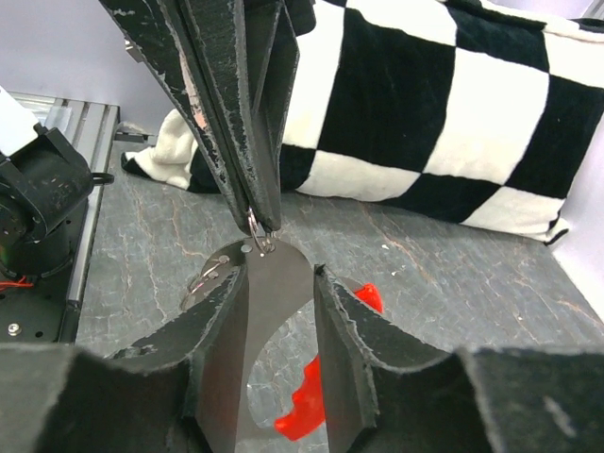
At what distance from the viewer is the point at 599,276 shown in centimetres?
65.1

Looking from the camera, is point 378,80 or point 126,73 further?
point 126,73

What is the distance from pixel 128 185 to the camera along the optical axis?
0.526 metres

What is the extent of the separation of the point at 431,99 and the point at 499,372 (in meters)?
0.505

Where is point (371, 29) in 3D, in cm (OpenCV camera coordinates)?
(7.6, -21.8, 45.4)

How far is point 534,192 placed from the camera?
0.620 metres

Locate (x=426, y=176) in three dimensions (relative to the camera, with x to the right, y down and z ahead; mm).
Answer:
(163, -65, 546)

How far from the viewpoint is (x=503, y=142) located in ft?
1.807

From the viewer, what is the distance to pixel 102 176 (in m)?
0.430

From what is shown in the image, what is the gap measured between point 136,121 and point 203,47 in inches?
23.72

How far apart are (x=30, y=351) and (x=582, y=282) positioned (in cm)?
78.9

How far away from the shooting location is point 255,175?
0.427ft

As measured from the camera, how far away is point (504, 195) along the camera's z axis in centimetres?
61.4

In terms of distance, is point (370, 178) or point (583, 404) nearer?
point (583, 404)

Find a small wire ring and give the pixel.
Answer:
(258, 240)

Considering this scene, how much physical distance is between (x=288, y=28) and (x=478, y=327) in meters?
0.488

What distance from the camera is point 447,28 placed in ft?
1.596

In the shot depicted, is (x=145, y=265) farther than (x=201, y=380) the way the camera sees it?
Yes
